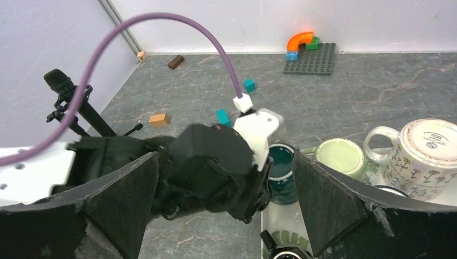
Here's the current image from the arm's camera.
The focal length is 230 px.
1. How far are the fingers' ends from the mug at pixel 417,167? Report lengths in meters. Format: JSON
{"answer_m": 0.33}
